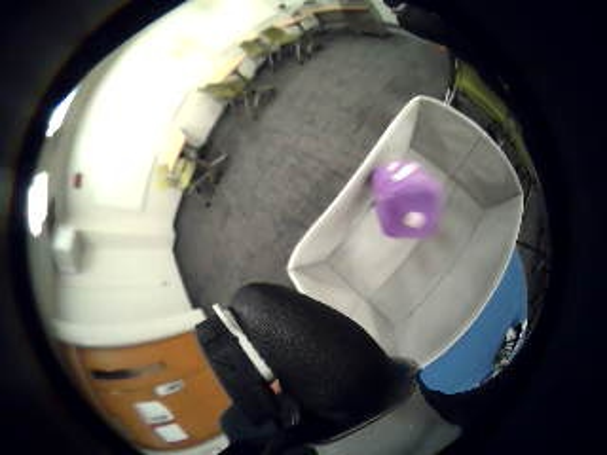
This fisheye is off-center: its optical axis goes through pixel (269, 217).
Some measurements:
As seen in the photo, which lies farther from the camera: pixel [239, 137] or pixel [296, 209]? Pixel [239, 137].
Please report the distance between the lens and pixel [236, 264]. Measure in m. 1.74 m.
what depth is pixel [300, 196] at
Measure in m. 1.31 m.
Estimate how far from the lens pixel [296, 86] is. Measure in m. 1.50 m.
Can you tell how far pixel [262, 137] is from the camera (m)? 1.73 m.
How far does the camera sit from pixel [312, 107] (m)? 1.32 m.
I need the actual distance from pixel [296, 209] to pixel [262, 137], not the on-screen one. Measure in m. 1.09 m.
